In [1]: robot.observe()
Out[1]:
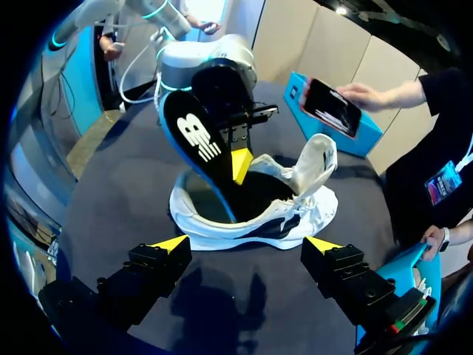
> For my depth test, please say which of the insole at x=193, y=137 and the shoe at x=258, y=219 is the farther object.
the shoe
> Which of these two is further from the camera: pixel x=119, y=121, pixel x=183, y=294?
pixel x=119, y=121
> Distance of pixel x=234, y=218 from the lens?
171 millimetres
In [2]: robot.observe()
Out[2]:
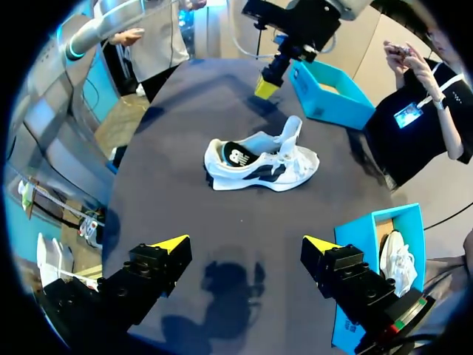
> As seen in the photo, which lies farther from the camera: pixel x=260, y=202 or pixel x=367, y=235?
pixel x=260, y=202
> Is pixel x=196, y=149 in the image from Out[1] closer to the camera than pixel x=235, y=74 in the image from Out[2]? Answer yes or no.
yes
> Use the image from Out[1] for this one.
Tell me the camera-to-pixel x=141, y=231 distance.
208 millimetres
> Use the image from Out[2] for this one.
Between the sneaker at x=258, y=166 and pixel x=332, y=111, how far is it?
420 millimetres
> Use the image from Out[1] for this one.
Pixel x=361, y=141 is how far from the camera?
436 millimetres
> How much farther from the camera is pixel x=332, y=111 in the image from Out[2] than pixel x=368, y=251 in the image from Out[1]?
221 millimetres
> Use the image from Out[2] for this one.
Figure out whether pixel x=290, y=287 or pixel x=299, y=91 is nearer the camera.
pixel x=290, y=287
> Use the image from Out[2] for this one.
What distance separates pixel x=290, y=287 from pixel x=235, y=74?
874 millimetres
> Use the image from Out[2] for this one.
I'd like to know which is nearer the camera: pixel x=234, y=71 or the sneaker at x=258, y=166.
the sneaker at x=258, y=166
